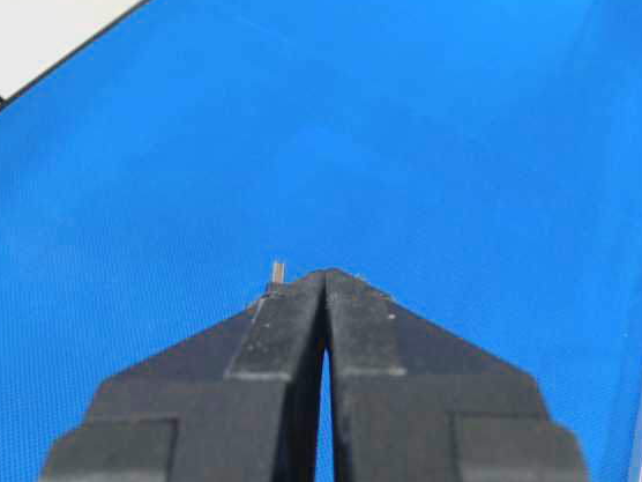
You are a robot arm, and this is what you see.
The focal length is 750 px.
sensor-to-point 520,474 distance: 7.7 centimetres
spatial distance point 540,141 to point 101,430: 33.9 centimetres
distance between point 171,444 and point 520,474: 3.7 centimetres
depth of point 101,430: 8.1 centimetres
